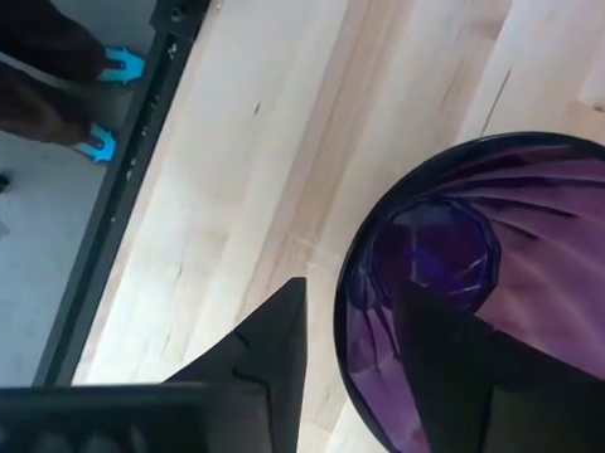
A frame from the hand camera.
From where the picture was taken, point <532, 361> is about 6.4 cm away.
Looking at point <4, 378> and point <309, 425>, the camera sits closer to point <309, 425>.
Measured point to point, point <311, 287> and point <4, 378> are 132.2 cm apart.
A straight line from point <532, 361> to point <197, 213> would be 18.4 cm long.
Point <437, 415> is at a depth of 7.9 cm.
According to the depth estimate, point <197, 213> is 22.0 cm from the camera.
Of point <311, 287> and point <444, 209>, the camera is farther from point <311, 287>.
